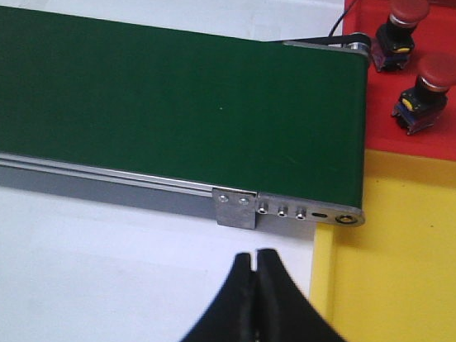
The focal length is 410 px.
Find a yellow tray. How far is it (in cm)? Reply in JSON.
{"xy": [417, 285], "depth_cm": 33.6}
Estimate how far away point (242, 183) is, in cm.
30.3
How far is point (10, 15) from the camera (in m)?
0.379
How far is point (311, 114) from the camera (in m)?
0.334
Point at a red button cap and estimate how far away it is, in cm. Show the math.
Position in the image: (410, 7)
Edges: (391, 7), (429, 7)
Apparent span = 429 − 391 = 38 px
Real span ≈ 3.5 cm
Distance from the camera = focal length × real span ÷ apparent span = 410 × 3.5 ÷ 38 = 37.8 cm
